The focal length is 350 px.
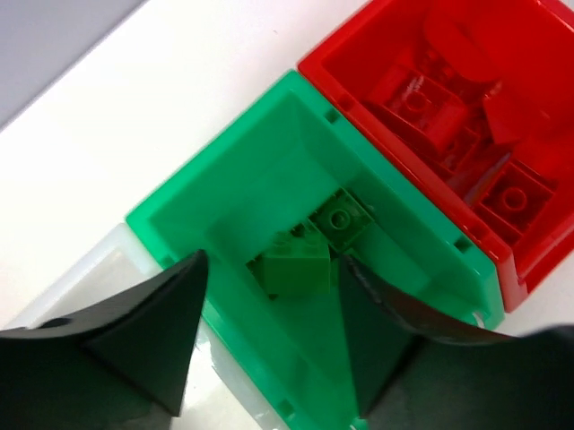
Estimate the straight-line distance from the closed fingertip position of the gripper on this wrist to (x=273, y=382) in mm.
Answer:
61

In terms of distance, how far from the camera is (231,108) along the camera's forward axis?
10.63 inches

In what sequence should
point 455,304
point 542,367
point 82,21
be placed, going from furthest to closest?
point 82,21 → point 455,304 → point 542,367

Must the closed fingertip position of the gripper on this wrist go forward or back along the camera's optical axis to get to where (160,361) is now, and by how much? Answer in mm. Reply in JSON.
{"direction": "back", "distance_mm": 40}

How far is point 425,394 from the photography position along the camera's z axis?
0.069m

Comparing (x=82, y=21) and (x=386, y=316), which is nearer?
(x=386, y=316)

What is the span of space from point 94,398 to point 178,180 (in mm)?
125

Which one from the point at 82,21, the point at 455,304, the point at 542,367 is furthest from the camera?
the point at 82,21

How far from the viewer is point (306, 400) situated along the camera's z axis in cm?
17.2

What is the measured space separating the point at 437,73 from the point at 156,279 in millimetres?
214

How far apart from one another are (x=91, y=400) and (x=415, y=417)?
6.9 cm

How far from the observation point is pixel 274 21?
0.906ft

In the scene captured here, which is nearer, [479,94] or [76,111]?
[479,94]

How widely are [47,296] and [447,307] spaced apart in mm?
223

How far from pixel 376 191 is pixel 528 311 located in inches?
5.51

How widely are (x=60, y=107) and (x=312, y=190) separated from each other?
8.62 inches

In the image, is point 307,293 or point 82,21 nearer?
point 307,293

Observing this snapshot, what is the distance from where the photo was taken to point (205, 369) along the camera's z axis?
0.244 m

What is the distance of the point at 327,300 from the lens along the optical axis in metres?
0.240

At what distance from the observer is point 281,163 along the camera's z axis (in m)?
0.255

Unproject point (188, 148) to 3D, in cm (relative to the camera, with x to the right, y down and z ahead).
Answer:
(-7.5, -5.3, 26.9)

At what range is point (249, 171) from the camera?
228 mm

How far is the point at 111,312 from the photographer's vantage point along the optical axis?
0.086 meters

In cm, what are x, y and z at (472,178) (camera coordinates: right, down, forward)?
(11.9, -2.5, 22.3)

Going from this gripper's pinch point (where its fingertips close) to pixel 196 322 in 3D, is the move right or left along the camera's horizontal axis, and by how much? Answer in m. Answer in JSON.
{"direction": "left", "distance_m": 0.032}

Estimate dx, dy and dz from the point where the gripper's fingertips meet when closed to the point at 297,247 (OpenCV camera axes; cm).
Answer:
(1.3, 0.1, 6.6)

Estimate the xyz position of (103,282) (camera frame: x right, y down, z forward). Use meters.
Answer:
(-0.105, 0.038, 0.200)
